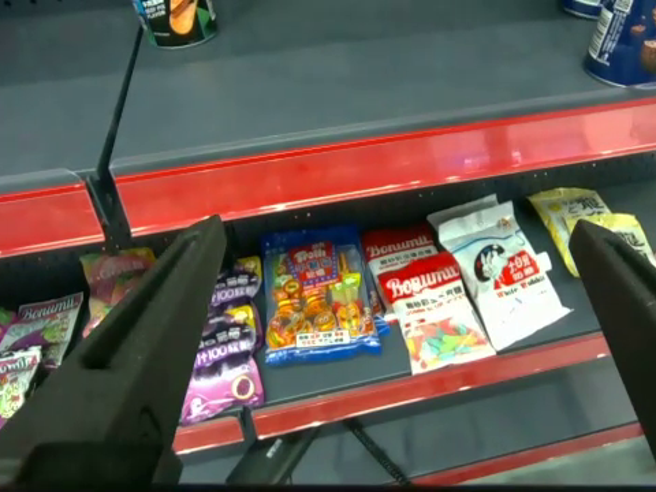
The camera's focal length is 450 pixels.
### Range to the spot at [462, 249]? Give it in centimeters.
68.4 centimeters

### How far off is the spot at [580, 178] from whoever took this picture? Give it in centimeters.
80.0 centimeters

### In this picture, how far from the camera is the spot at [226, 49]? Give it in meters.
0.413 meters

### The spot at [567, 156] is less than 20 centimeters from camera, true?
No

